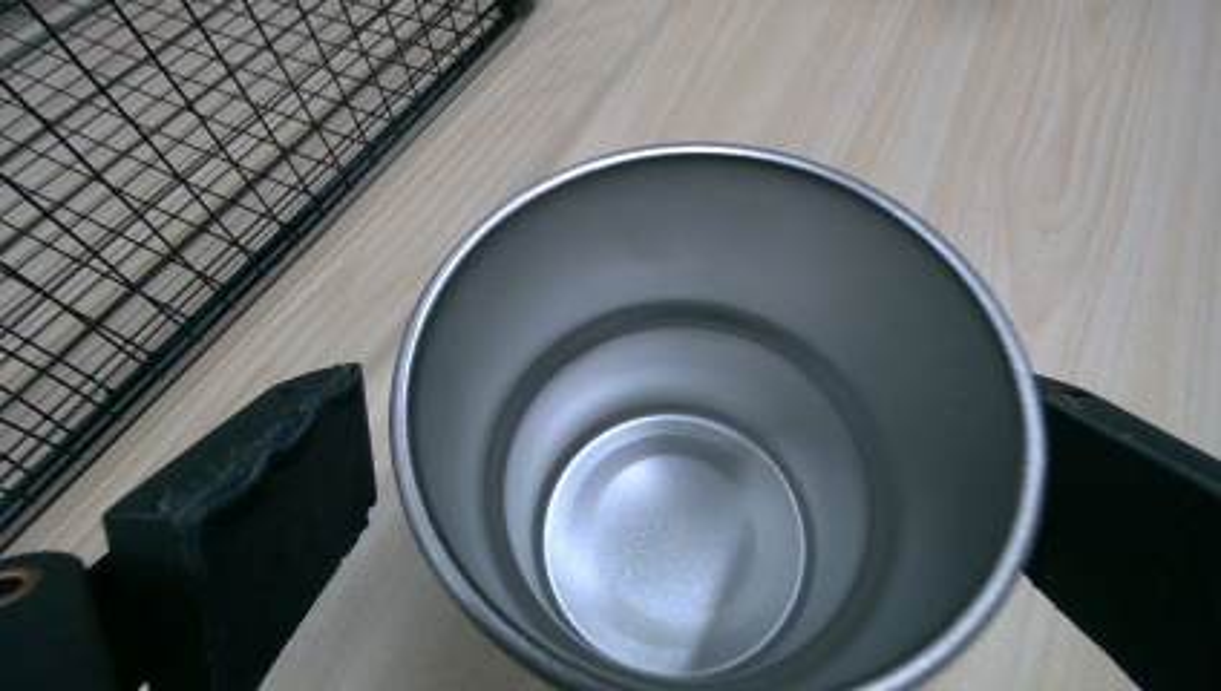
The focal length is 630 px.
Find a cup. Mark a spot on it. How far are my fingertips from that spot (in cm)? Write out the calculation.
Where the fingertips would meet: at (667, 381), depth ≈ 11.2 cm
Cup: at (678, 433), depth ≈ 13.0 cm
Ahead = object depth − fingertip depth = 13.0 − 11.2 = 1.8 cm
Right of the fingertips ≈ 0.4 cm
Down from the fingertips ≈ 1.2 cm
Total distance = √(ahead² + right² + down²) = √(1.8² + 0.4² + 1.2²) = 2.2 cm
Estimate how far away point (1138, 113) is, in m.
0.214
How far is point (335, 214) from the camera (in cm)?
20.3
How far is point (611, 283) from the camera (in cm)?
11.0
